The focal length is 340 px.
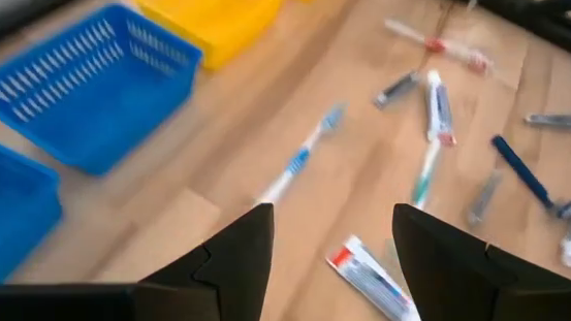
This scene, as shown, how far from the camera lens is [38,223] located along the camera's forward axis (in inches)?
9.93

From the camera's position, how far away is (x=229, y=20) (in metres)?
0.433

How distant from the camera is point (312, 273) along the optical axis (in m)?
0.289

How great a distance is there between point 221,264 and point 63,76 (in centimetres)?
33.7

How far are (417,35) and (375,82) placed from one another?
12.6 centimetres

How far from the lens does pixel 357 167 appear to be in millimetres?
350

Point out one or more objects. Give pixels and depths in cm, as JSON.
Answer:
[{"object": "white-and-blue toothbrush", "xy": [302, 160], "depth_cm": 33.6}]

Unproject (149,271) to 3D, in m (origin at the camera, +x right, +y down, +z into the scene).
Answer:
(-0.108, 0.089, 0.272)

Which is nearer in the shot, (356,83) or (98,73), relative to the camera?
(98,73)

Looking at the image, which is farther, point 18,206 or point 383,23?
point 383,23

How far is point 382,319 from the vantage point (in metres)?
0.277

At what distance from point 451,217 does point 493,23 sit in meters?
0.384

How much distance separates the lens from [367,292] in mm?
281

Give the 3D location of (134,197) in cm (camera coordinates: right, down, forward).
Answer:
(-13.2, 3.3, 30.1)

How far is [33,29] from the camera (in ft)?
1.228

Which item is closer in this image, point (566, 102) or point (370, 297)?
point (370, 297)

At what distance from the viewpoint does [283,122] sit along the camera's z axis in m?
0.365

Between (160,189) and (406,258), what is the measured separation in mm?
260
